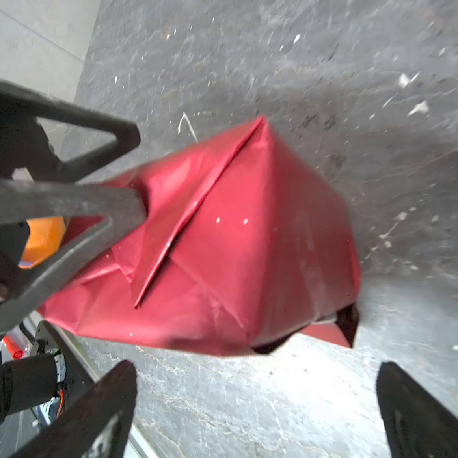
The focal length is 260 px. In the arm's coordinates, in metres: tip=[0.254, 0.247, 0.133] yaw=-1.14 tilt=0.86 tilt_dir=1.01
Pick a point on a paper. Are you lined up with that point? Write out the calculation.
Paper: pixel (244, 251)
Going straight down, the gripper lands at: (334, 332)
Offset right in the image: about 0.008 m (measured parallel to the ground, though from here the point appears left of the landing spot)
Offset up in the image: about 0.038 m
Image right, in the arm's axes = (cos(yaw), sin(yaw)) = (cos(-1.14), sin(-1.14)) = (0.418, -0.909)
Image up, in the arm's axes = (-sin(yaw), cos(yaw)) = (0.909, 0.418)
Move = offset right * image right + offset up * image up = 0.008 * (0.418, -0.909) + 0.038 * (0.909, 0.418) = (0.038, 0.009) m
New position = tip + move = (0.254, 0.247) + (0.038, 0.009) = (0.292, 0.256) m
Length of the move = sqrt(0.038^2 + 0.009^2) = 0.039 m
Lined up (within 0.02 m)? 0.039 >= 0.02, so no
